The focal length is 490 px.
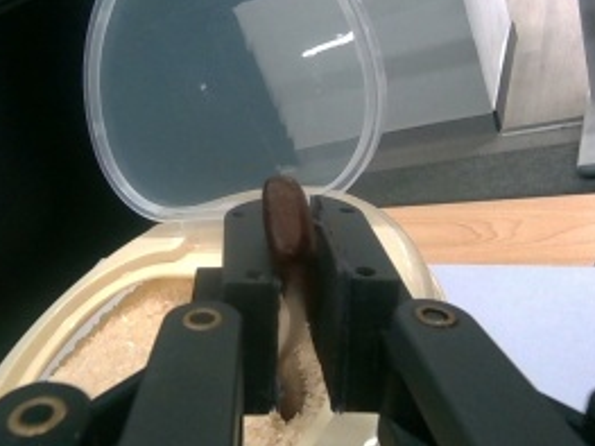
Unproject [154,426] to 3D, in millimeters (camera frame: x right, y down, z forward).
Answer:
(-15, 21, 51)

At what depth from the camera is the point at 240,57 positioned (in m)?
0.198

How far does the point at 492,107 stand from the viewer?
5.670ft

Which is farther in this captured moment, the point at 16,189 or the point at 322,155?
the point at 16,189

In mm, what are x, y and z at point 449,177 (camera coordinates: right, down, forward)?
(487, -149, 1657)

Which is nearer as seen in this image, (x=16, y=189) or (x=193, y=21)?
(x=193, y=21)

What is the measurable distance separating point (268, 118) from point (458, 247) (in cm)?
26.6

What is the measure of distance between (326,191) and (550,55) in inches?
85.30

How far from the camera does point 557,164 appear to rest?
1507mm

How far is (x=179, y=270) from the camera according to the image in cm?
23.6

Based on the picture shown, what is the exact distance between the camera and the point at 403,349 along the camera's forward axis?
0.227 ft

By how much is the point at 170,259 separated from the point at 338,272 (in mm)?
175

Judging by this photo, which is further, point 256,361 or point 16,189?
point 16,189

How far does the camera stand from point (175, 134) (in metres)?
0.231

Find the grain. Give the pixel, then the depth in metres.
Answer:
(107, 354), 0.215 metres

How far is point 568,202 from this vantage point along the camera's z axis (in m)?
0.409

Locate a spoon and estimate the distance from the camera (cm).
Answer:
(286, 218), 9.3 cm

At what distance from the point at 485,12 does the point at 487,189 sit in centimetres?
63.0

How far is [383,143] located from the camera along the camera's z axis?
193.1cm
